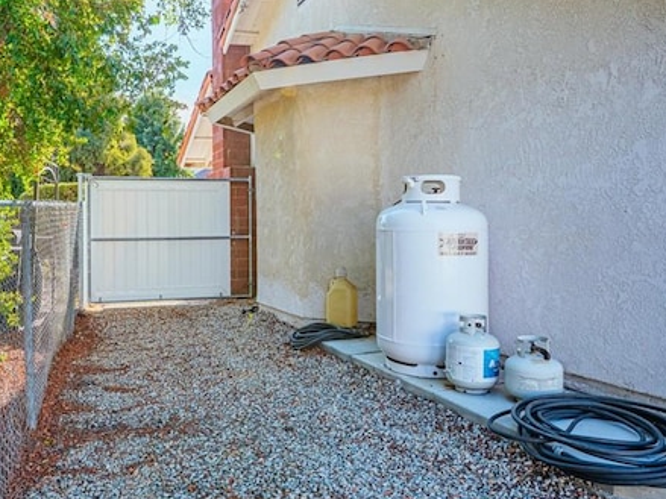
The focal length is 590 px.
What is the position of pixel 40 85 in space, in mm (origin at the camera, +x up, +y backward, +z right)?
(1322, -4462, -2361)

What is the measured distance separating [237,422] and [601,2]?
405 cm

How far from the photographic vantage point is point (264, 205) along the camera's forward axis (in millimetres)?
8684

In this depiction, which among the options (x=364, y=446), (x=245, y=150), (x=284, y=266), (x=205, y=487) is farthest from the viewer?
(x=245, y=150)

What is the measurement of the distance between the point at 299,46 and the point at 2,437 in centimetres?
469

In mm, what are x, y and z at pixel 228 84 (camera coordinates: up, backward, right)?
(2062, -7118, -1305)

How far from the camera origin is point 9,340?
6001 millimetres

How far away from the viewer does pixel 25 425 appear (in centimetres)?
407

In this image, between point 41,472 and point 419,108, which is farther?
point 419,108

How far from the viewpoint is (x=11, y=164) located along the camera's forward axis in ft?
16.8

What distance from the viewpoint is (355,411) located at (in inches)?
178

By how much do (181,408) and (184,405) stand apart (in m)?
0.07

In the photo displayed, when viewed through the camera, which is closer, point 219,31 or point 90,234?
point 90,234

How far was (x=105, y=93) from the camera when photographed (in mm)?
5041

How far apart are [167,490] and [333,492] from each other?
916 millimetres

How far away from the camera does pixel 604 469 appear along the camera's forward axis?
129 inches

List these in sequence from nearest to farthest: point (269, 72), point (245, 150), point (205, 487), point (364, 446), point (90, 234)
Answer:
point (205, 487) < point (364, 446) < point (269, 72) < point (90, 234) < point (245, 150)

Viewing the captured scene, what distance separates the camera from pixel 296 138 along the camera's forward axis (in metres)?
7.08

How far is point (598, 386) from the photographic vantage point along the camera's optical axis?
4529 millimetres

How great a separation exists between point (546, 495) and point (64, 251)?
5459 mm

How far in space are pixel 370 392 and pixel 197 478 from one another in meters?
1.91

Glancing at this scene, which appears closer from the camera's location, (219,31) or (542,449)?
(542,449)

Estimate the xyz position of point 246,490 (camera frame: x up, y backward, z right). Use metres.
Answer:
(-1.34, -3.30, -0.49)
